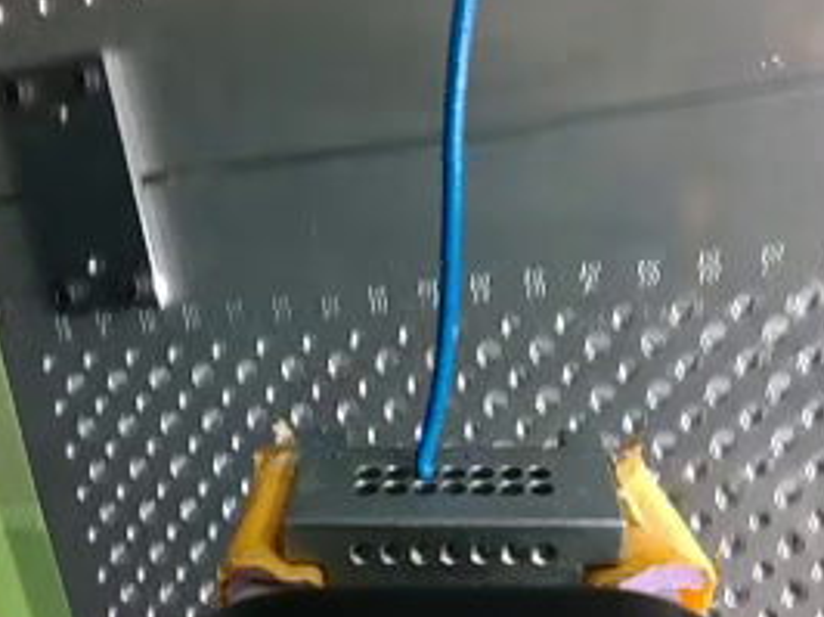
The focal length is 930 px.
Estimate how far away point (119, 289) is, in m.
0.371
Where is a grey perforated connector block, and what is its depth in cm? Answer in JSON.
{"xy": [509, 522], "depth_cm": 11.1}
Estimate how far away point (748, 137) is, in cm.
30.1
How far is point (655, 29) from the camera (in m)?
0.299
